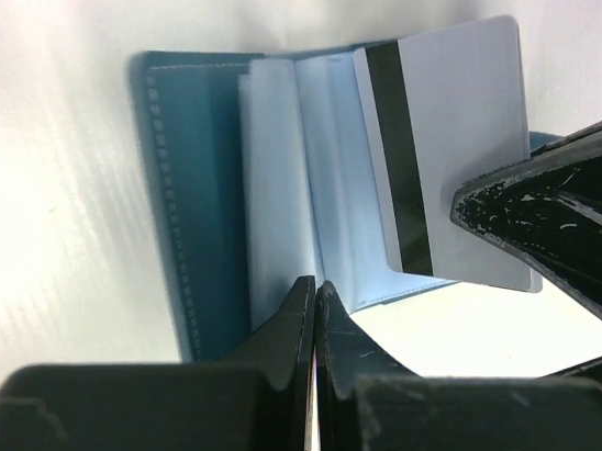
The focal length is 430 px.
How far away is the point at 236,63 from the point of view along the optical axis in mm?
143

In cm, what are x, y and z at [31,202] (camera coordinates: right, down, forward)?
(-8.7, -0.7, 13.9)

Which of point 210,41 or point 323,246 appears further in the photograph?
point 323,246

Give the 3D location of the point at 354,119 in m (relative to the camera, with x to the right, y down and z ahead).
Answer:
(0.019, -0.038, 0.154)

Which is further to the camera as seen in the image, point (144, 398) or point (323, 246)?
point (323, 246)

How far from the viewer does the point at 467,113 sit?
5.12 inches

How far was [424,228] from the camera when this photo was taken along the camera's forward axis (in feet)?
0.498

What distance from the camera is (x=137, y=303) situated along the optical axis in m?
0.156

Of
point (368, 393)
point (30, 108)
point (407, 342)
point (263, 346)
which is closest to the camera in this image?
point (368, 393)

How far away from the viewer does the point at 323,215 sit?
159 millimetres

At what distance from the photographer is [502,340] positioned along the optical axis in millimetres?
208

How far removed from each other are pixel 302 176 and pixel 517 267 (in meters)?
0.075

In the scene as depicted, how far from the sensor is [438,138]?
0.138 metres

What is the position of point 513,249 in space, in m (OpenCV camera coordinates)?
(0.063, 0.007, 0.125)

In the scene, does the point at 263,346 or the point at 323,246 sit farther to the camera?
the point at 323,246

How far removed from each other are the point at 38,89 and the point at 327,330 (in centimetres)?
11.3

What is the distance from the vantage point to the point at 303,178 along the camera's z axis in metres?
0.147

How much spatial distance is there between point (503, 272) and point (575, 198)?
37 mm

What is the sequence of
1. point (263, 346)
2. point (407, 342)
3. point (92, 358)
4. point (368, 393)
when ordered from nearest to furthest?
1. point (368, 393)
2. point (263, 346)
3. point (92, 358)
4. point (407, 342)

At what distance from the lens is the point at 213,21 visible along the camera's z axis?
14.0 cm

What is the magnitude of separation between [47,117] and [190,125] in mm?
43

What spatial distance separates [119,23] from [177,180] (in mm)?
50

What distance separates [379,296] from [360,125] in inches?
2.78
